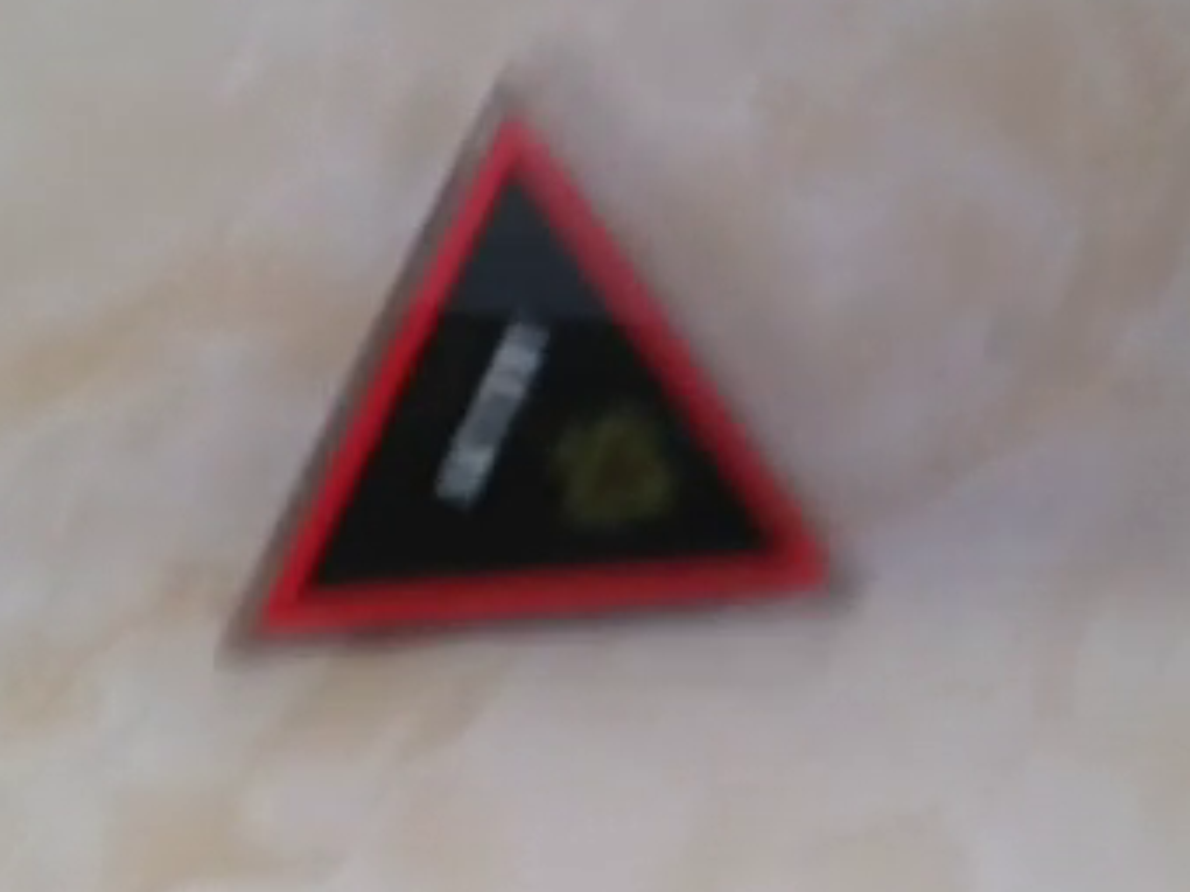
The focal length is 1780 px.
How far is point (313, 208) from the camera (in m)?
0.196
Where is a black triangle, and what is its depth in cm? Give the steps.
Pixel: (526, 428)
Opposite edges: (359, 365), (822, 589)
Size in pixels = sqrt((822 - 359)**2 + (589 - 365)**2) = 514 px
Actual size ~ 5.6 cm
Depth = focal length * actual size / size in pixels = 1780 * 5.6 / 514 = 19.4 cm
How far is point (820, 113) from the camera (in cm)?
20.3
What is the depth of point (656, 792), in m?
0.194
